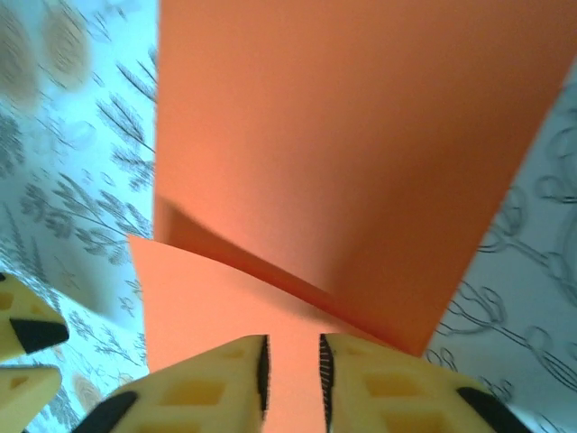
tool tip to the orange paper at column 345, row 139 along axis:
15 mm
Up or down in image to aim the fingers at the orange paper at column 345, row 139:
Up
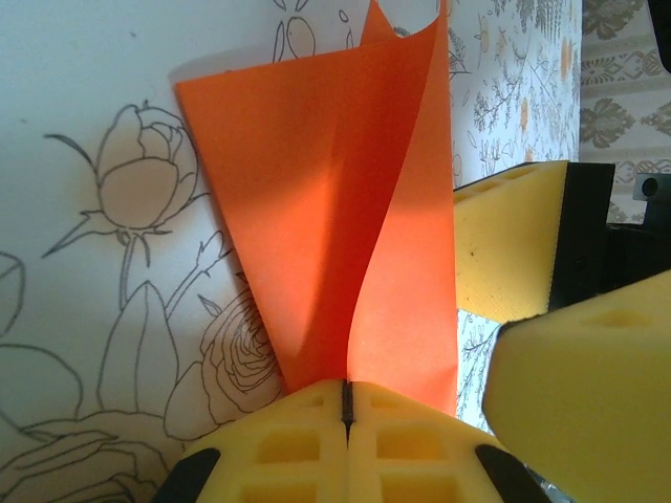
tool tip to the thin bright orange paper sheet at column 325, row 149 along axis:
19 mm
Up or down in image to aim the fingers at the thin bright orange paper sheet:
Up
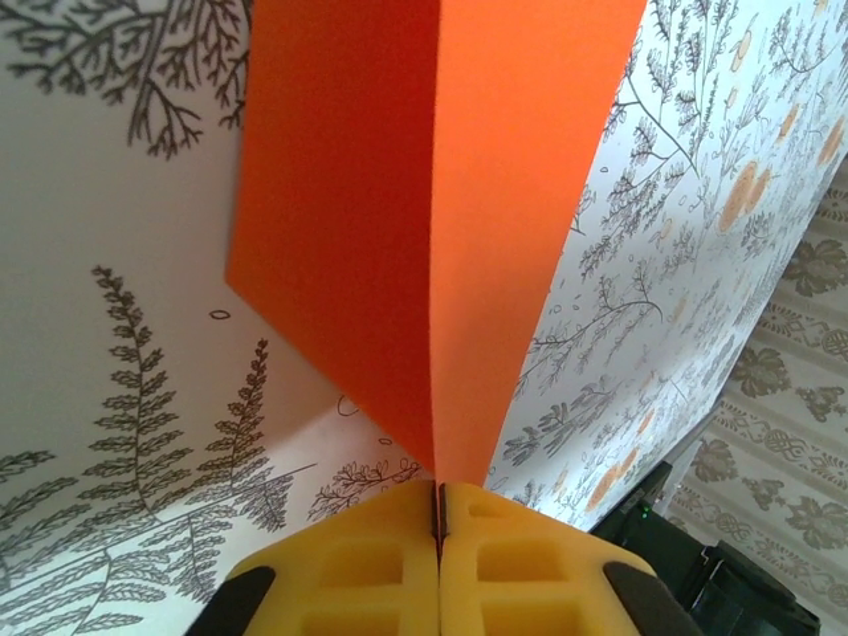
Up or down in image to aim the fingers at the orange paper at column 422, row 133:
Up
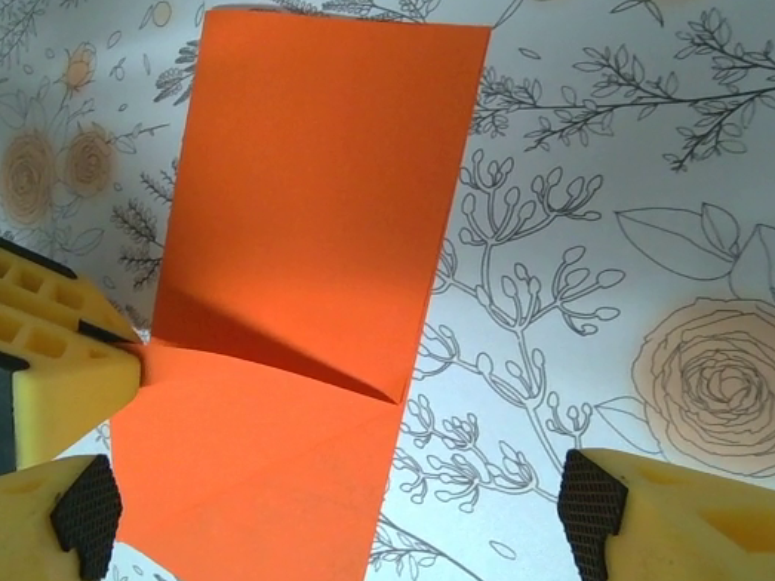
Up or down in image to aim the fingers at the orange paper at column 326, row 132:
Up
